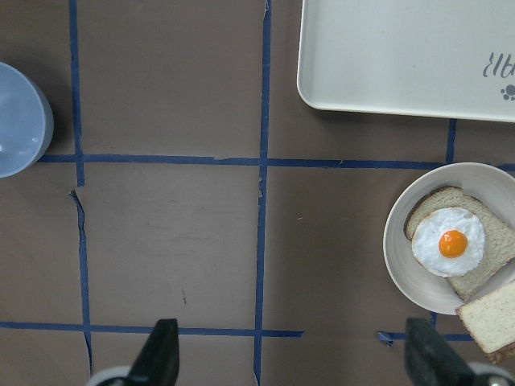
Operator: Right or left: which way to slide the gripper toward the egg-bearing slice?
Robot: right
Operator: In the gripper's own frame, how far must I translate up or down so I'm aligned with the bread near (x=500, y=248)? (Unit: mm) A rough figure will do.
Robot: 48 millimetres down
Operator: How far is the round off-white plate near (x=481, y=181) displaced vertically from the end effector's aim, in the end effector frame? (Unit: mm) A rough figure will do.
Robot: 38 millimetres up
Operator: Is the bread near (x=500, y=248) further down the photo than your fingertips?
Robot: no
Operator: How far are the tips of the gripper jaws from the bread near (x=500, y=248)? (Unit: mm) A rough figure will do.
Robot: 434 millimetres
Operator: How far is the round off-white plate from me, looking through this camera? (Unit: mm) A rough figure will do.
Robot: 474 millimetres
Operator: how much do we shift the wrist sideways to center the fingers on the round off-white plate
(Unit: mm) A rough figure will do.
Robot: 267 millimetres right
